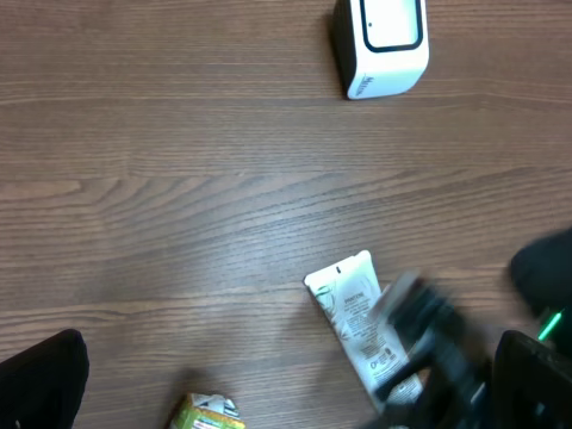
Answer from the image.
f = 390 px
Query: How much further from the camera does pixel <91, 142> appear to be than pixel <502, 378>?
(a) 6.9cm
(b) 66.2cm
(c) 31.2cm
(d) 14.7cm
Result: c
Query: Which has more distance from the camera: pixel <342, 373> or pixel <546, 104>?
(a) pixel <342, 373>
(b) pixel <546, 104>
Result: b
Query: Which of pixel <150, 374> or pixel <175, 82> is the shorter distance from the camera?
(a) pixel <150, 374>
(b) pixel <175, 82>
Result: a
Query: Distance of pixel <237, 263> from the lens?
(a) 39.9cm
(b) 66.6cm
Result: a
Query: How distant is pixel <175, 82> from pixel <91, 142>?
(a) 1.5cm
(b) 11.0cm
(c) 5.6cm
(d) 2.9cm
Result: b
